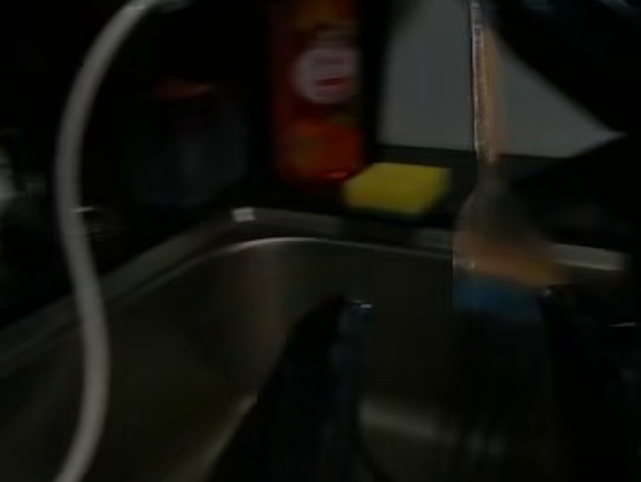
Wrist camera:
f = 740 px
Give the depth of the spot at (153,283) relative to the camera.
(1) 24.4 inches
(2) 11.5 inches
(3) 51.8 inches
(1)
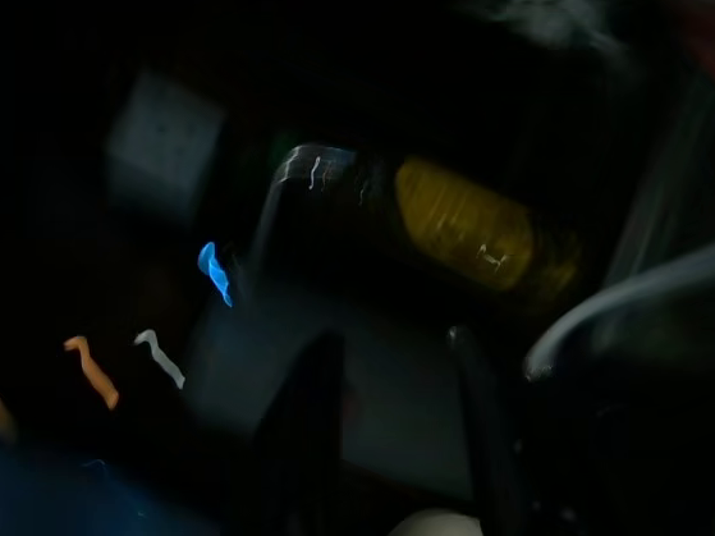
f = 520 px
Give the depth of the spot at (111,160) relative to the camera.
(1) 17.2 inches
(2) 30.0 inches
(1)
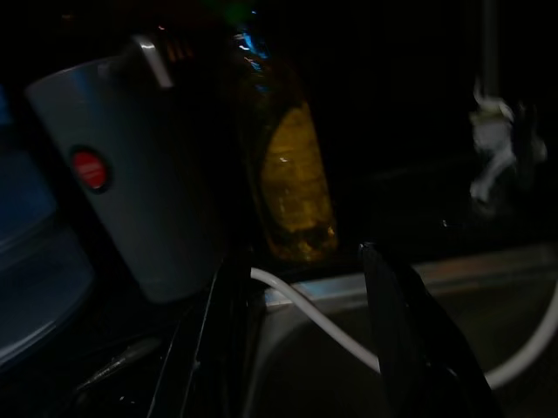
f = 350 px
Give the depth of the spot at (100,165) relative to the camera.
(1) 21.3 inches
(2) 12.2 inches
(2)
